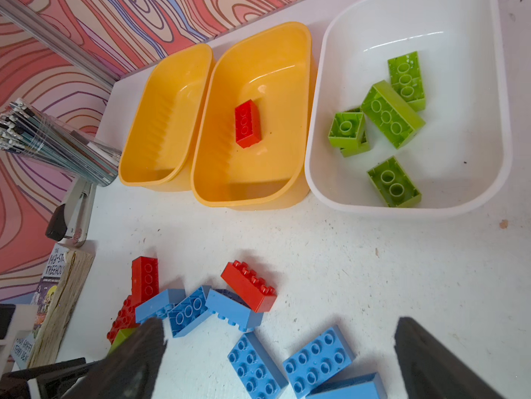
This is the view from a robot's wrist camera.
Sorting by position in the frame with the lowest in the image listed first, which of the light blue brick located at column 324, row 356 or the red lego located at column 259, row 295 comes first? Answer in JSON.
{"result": "the light blue brick"}
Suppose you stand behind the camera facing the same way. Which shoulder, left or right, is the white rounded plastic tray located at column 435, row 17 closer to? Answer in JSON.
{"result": "right"}
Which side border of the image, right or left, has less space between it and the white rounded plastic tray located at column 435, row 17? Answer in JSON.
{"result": "right"}
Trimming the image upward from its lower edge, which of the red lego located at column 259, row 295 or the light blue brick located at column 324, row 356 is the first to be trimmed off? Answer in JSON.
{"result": "the light blue brick"}
